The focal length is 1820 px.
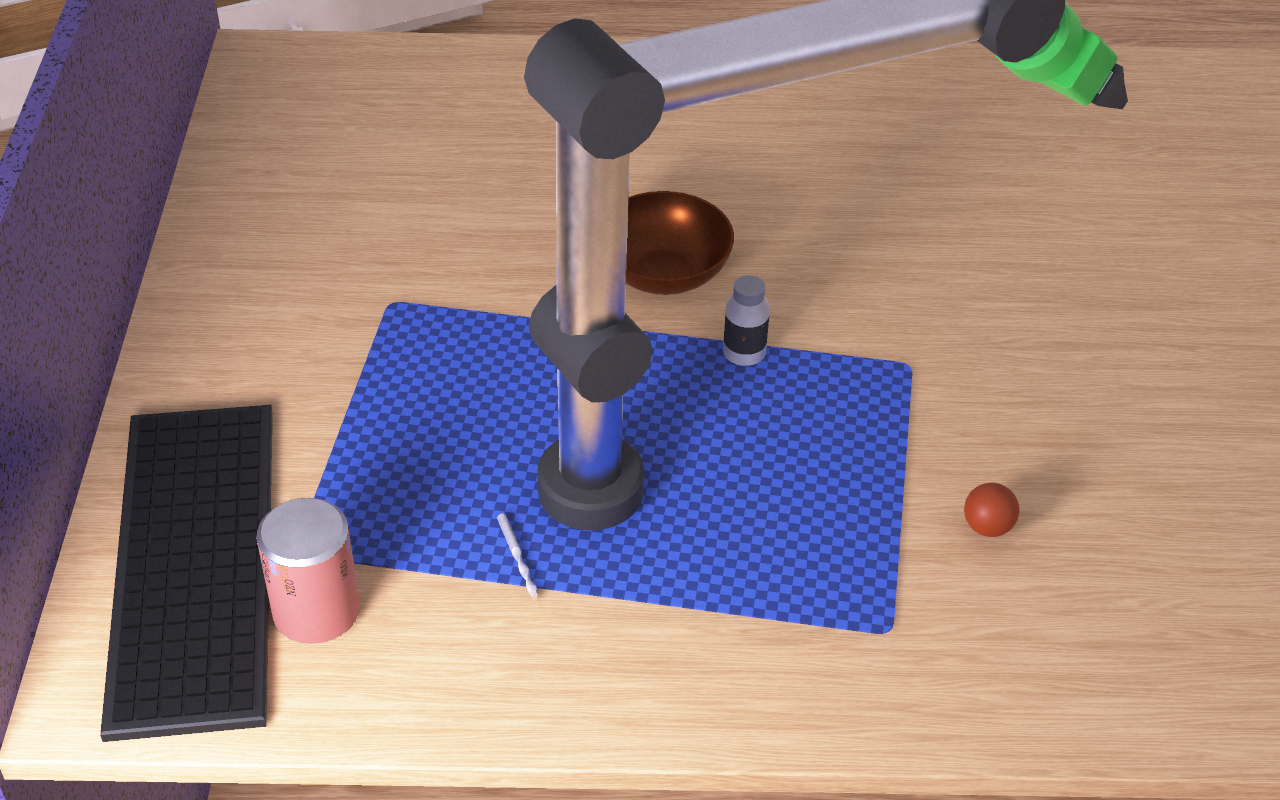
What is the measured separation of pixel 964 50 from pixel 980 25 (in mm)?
720

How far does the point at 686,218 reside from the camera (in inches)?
74.62

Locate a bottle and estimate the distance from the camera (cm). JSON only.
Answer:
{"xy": [746, 322], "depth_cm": 173.4}

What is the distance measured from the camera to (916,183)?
78.07 inches

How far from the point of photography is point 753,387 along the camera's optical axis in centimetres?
175.4

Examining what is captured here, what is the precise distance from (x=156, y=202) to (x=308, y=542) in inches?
23.24

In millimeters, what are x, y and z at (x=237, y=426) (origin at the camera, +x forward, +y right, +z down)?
(1686, -374, 25)

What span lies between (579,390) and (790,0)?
2.10 metres

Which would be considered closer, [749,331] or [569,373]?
[569,373]

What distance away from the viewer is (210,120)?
2.04m

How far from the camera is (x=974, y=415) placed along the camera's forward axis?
173.6cm

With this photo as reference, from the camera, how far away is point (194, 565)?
1569mm

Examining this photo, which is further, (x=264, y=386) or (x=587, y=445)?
(x=264, y=386)

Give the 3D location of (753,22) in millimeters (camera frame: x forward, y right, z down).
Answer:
(1377, 86, -286)

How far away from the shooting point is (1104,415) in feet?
5.71

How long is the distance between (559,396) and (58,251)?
455 mm

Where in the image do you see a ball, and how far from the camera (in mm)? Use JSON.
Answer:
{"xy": [991, 509], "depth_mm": 1596}

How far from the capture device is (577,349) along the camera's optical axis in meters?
1.48
